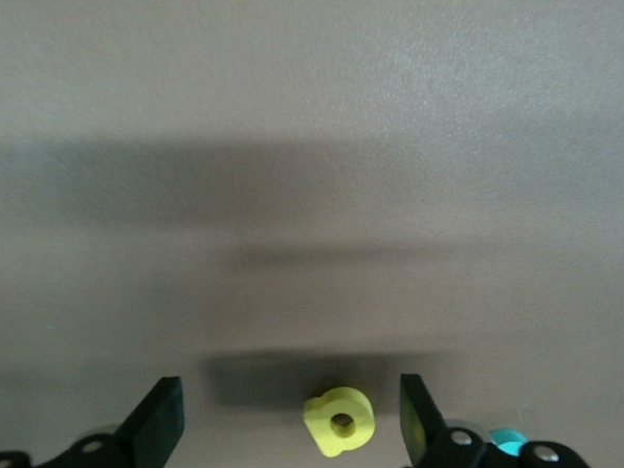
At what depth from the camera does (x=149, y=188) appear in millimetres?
142

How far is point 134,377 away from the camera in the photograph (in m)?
0.160

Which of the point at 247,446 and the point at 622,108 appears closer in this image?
the point at 622,108

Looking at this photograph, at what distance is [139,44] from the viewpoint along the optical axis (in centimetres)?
13.0

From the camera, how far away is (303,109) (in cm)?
13.6

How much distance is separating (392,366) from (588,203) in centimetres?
9.5

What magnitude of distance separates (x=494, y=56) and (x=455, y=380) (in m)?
0.122

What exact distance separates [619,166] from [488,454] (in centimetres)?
11.0

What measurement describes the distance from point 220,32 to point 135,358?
0.404 feet

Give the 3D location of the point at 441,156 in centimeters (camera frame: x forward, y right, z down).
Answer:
(14.0, 4.5, -2.7)

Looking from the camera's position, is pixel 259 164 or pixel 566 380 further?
pixel 566 380

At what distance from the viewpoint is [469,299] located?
15.3 cm

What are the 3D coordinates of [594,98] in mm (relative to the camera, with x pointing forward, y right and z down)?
(135, 96, -46)

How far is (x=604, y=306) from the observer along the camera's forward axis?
154 mm

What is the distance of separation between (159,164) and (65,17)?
53mm

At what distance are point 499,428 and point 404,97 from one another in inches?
5.50

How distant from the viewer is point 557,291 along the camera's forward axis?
15.3 centimetres

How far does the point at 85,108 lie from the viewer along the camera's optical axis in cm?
13.5

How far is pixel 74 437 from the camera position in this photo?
0.167 m

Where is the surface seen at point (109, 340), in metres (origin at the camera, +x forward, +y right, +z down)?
(0.156, -0.078, 0.041)

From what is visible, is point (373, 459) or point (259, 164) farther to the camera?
point (373, 459)
